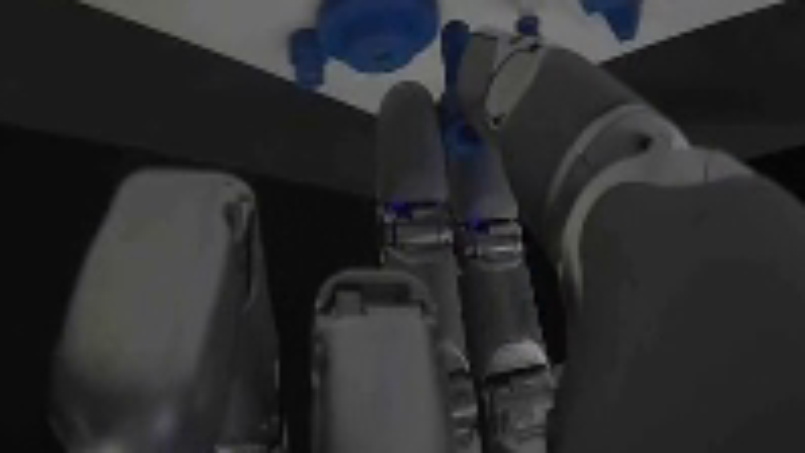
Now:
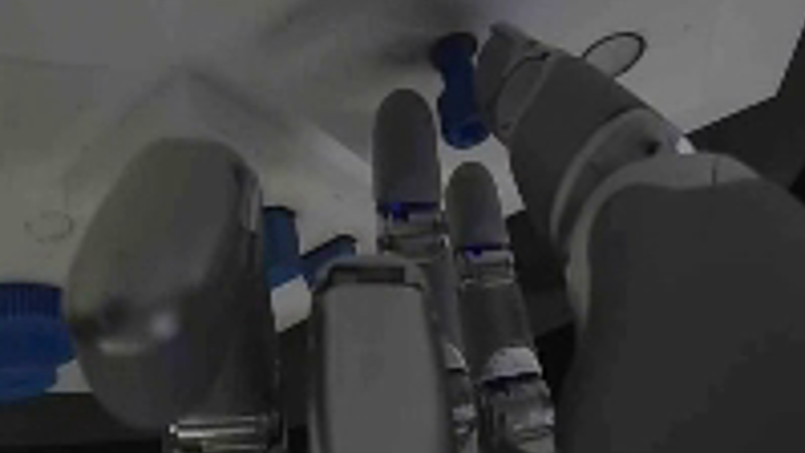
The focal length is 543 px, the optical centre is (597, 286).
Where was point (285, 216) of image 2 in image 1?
out of view
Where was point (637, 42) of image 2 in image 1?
out of view
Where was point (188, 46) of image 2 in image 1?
out of view
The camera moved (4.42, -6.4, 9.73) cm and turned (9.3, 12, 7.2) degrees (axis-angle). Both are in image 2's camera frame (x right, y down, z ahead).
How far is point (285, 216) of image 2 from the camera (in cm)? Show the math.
Match in image 1: out of view, so can't triangulate
Depth by eye ≈ 15.7 cm
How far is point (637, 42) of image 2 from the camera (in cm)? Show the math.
Match in image 1: out of view, so can't triangulate
Depth by eye ≈ 16.0 cm
